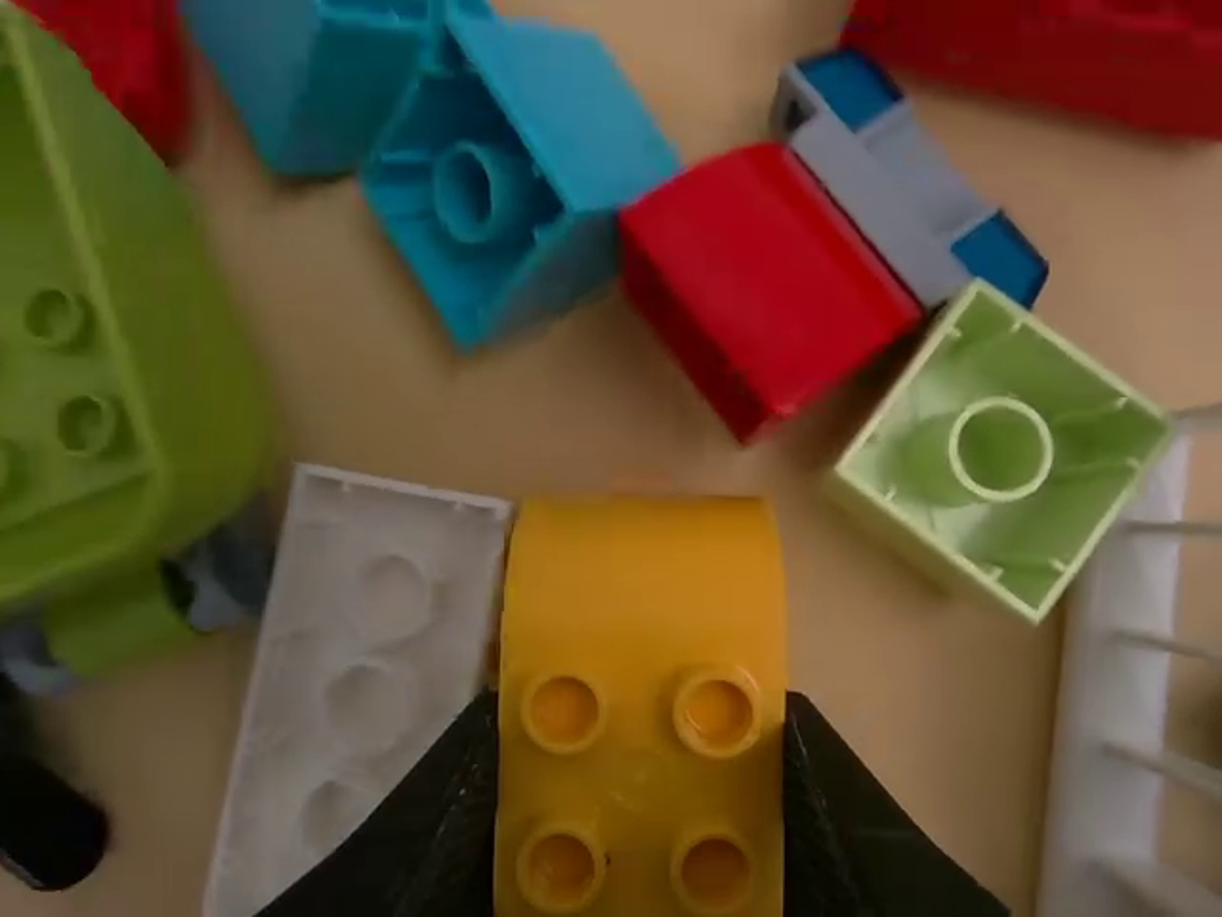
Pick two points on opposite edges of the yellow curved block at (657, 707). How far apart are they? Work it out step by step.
Actual span ≈ 3.1 cm
Edge pixels: (501, 707), (783, 707)
Span in the image = 783 - 501 = 282 px
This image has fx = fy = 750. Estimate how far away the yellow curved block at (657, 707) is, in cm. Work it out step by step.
Depth = focal length × actual span / span in the image = 750 × 3.1 / 282 = 8.2 cm
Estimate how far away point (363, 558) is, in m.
0.106
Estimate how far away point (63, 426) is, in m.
0.097
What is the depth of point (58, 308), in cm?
10.2
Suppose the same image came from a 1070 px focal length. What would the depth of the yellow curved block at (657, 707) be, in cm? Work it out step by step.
Depth = focal length × actual span / span in the image = 1070 × 3.1 / 282 = 11.8 cm
